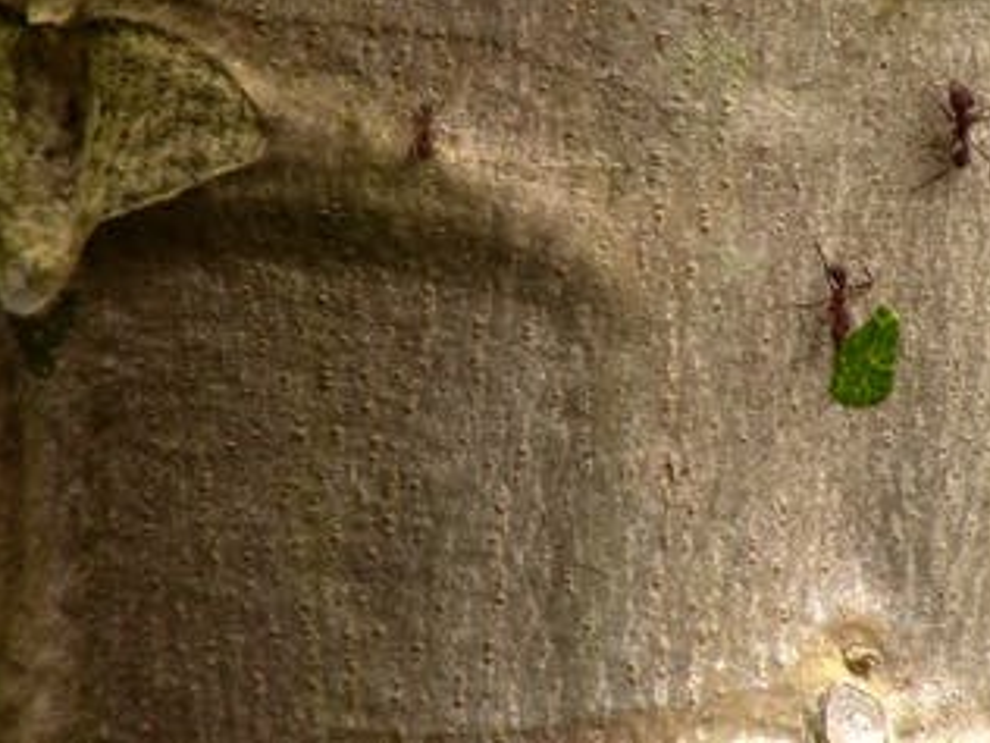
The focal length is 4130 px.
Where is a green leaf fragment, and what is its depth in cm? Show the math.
Position in the image: (869, 362)
Edges: (847, 405), (891, 311)
Size in the image = √((891 - 847)² + (405 - 311)²) = 104 px
Physical size ≈ 1.1 cm
Depth = focal length × physical size / size in the image = 4130 × 1.1 / 104 = 43.7 cm
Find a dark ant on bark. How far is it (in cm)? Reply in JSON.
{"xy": [960, 136], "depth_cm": 42.6}
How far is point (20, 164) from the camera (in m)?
0.438
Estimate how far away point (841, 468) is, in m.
0.425
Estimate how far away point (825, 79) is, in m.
0.423
